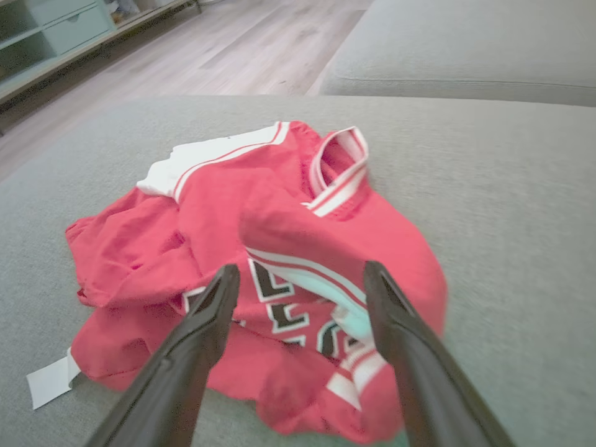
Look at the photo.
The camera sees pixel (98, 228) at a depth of 26.4 cm.
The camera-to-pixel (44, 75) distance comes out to 180.7 cm.
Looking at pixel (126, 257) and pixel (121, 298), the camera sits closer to pixel (121, 298).
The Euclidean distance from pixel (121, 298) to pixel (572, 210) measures 29.6 cm.
